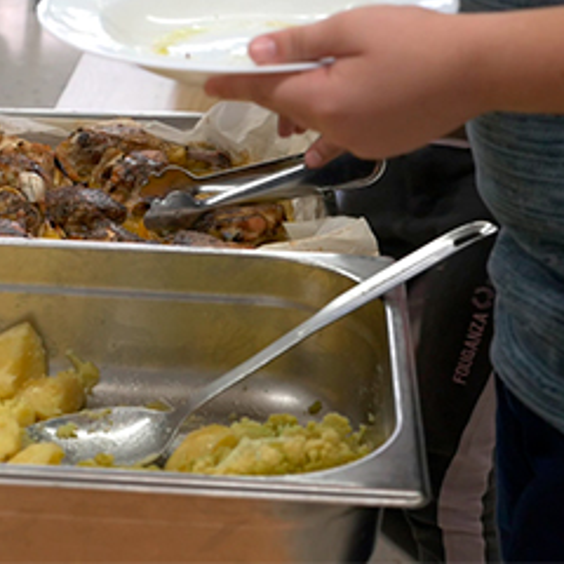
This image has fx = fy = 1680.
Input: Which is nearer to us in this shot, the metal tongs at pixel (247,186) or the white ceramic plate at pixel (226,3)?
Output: the white ceramic plate
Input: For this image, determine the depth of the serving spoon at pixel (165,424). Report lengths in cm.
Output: approximately 98 centimetres
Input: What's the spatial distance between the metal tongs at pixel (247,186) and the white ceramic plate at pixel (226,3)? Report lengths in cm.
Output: approximately 27 centimetres
